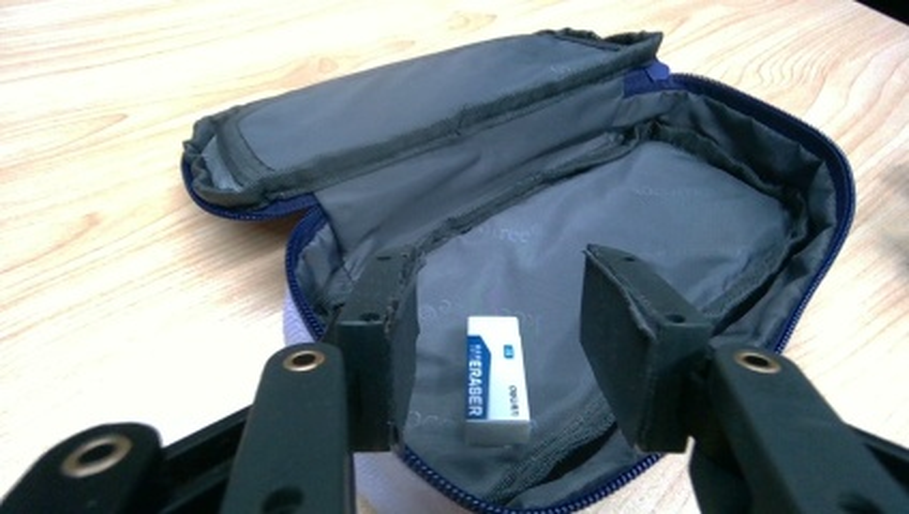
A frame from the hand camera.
- How long is the eraser, as best you can tell? Roughly is fine.
- around 39 mm
- 30 mm wide hole, the eraser pass or not
- yes
- Is the pencil case or is the eraser the farther one from the camera?
- Looks like the pencil case.
